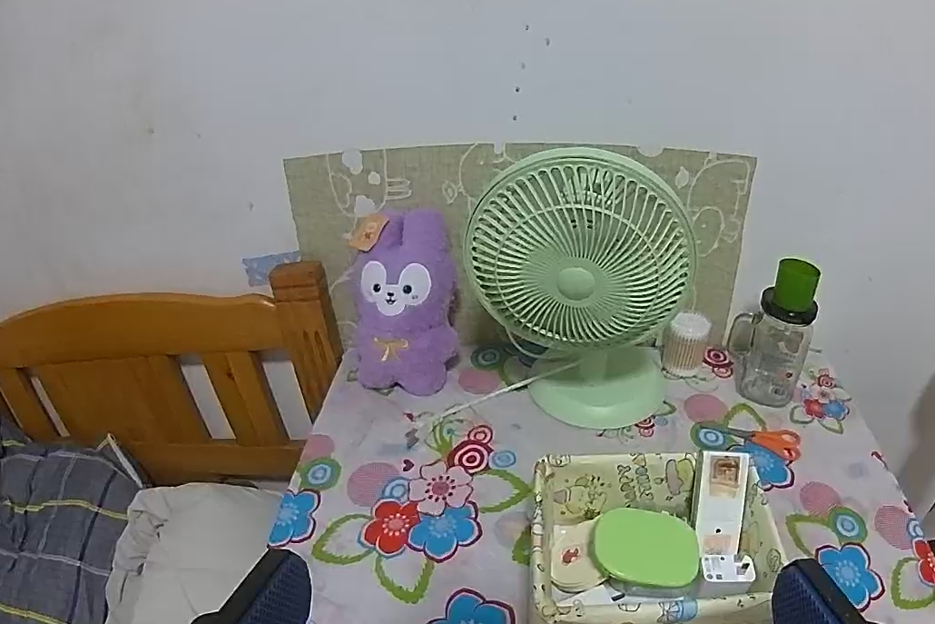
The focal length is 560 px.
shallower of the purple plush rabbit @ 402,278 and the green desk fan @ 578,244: green desk fan
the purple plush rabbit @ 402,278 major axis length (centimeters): 22.1
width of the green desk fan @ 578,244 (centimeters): 21.0
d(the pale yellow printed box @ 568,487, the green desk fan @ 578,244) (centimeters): 21.3
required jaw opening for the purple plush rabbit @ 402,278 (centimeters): 11.6
